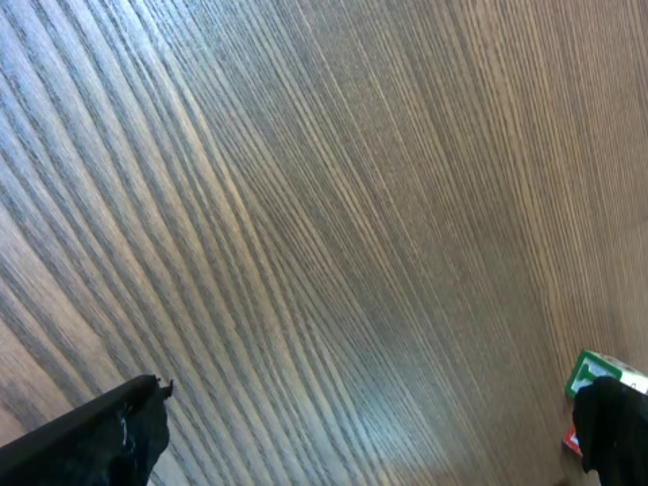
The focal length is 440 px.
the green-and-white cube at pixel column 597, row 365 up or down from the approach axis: down
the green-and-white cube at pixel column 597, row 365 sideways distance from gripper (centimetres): 13.3 to the right
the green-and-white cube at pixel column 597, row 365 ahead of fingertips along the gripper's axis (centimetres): 13.6
